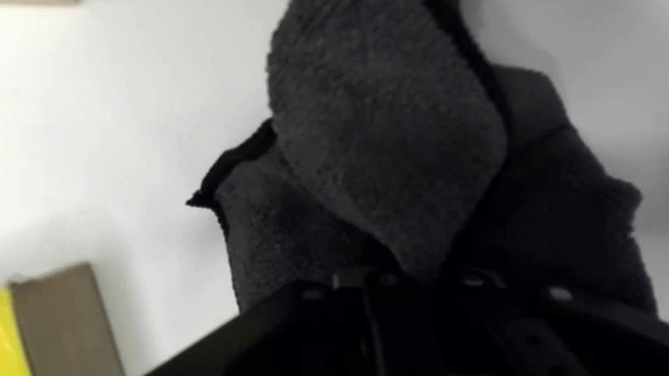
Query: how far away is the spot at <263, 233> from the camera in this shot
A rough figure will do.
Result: approx. 154 millimeters
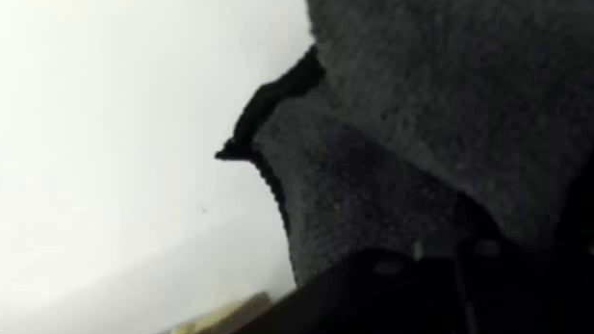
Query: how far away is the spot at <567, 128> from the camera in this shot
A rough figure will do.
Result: approx. 129 millimeters
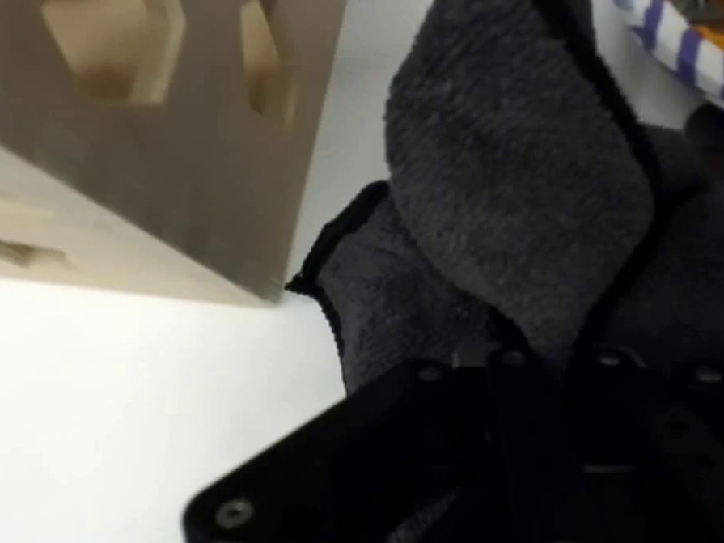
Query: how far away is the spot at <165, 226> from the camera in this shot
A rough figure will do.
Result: approx. 147 millimeters
